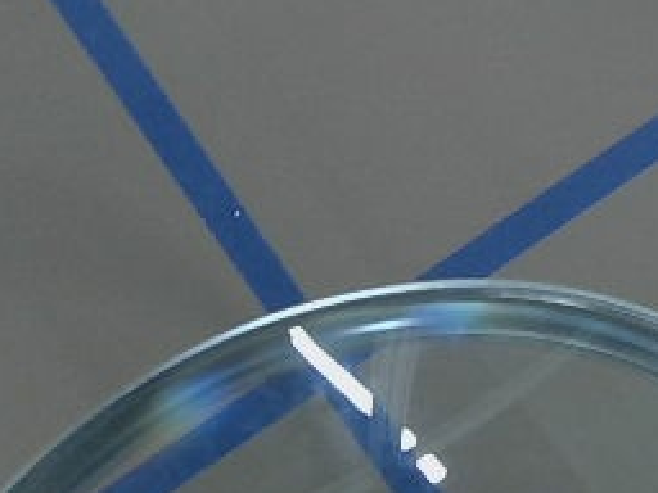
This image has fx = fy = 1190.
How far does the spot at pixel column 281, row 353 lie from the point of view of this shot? 21.7 cm
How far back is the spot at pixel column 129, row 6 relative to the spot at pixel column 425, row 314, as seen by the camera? 9.2 cm
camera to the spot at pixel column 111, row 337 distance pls 30.3 cm
